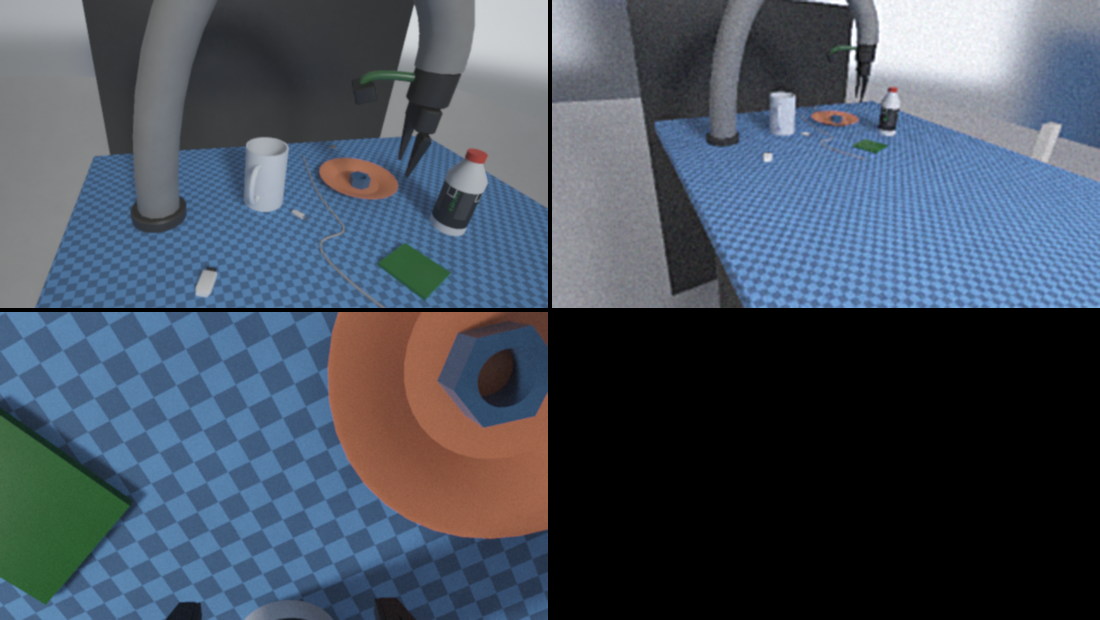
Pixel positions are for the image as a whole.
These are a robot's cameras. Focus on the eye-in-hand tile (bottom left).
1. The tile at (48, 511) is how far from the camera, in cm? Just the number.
23.5
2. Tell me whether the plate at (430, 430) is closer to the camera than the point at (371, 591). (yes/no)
yes
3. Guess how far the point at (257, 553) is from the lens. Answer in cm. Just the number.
25.5
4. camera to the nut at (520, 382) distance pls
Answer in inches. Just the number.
8.3
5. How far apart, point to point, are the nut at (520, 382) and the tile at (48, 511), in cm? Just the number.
22.6
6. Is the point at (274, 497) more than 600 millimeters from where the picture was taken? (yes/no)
no
